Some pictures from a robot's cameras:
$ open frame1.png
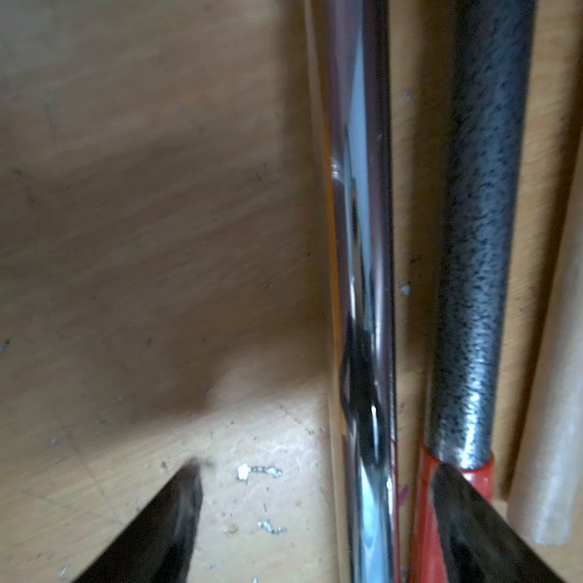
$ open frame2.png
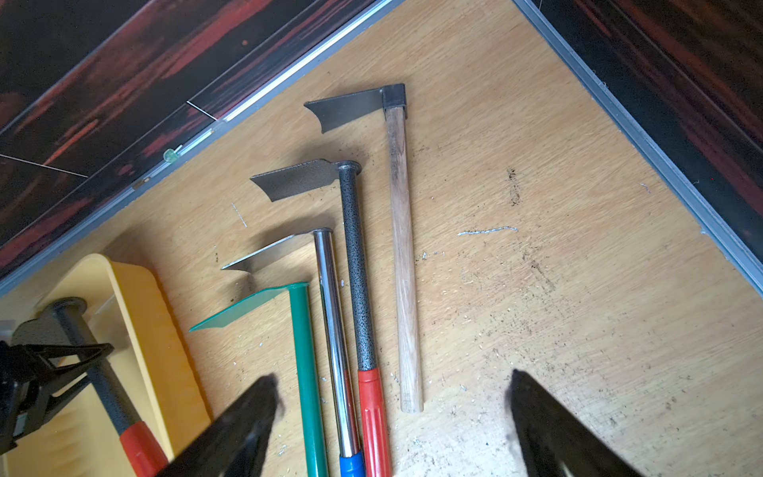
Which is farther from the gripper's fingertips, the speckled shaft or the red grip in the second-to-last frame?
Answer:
speckled shaft
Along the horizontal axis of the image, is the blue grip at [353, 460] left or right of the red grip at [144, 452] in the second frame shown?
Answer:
right
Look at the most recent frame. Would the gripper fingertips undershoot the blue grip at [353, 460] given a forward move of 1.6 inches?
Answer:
yes
